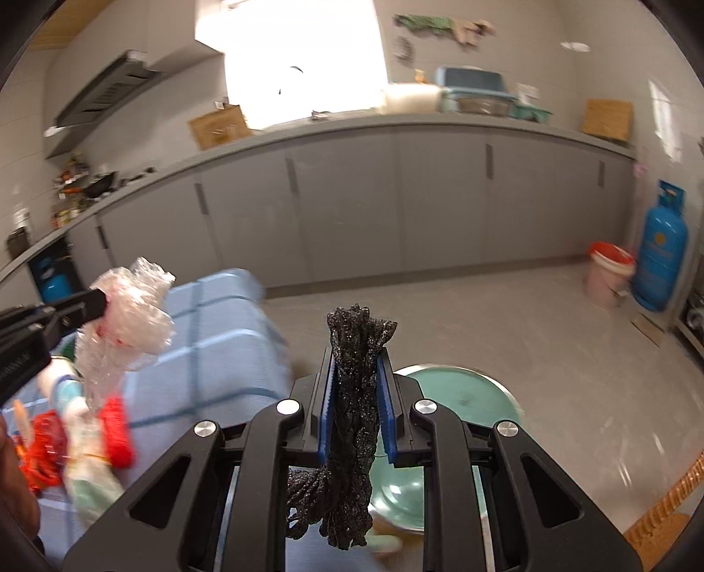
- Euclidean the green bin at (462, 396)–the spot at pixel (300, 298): 1052 millimetres
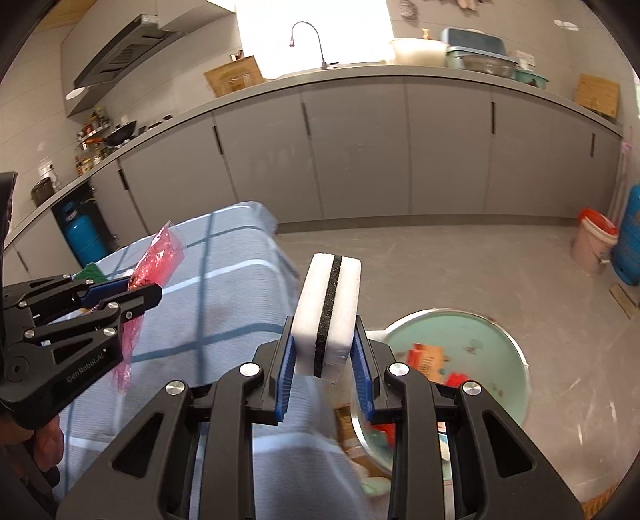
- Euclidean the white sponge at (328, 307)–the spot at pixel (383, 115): 1000 millimetres
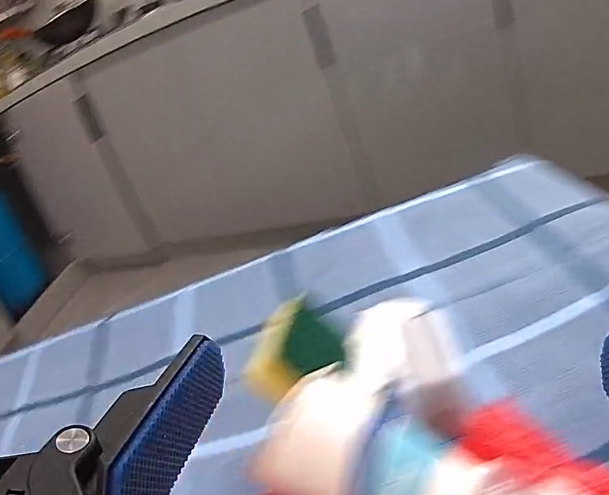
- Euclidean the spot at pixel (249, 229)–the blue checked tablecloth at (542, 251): 1223 millimetres
